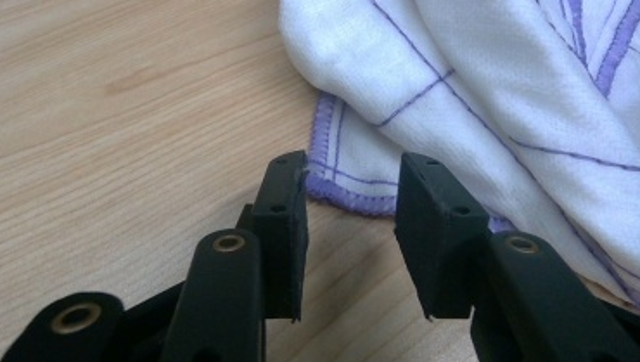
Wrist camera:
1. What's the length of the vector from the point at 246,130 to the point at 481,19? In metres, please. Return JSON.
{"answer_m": 0.084}
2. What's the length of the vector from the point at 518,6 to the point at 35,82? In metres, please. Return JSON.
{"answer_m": 0.173}
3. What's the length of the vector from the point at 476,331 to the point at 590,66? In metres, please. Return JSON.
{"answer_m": 0.118}
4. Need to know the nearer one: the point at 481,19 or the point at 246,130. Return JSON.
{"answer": "point at 481,19"}
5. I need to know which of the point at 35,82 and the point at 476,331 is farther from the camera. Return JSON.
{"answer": "point at 35,82"}
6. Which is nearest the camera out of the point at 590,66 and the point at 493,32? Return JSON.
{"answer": "point at 493,32"}
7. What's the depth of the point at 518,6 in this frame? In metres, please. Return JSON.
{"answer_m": 0.098}
